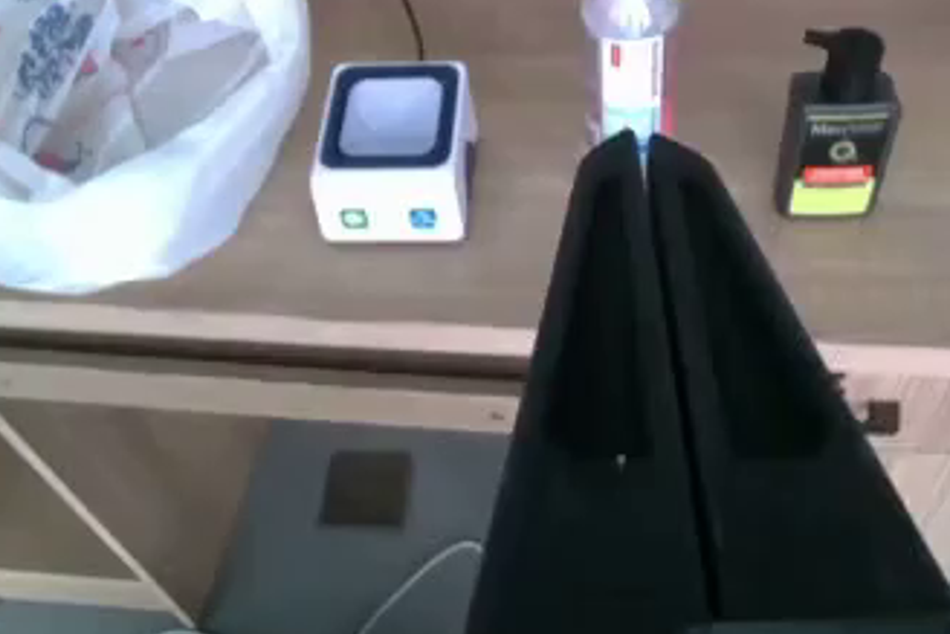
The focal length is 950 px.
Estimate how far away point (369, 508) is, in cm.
119.5
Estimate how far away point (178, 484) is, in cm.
108.2
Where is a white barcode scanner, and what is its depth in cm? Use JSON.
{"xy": [395, 151], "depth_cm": 61.3}
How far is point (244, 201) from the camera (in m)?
0.645
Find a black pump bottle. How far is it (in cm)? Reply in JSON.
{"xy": [838, 131], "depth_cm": 57.8}
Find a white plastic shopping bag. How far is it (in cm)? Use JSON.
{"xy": [99, 73], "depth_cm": 72.9}
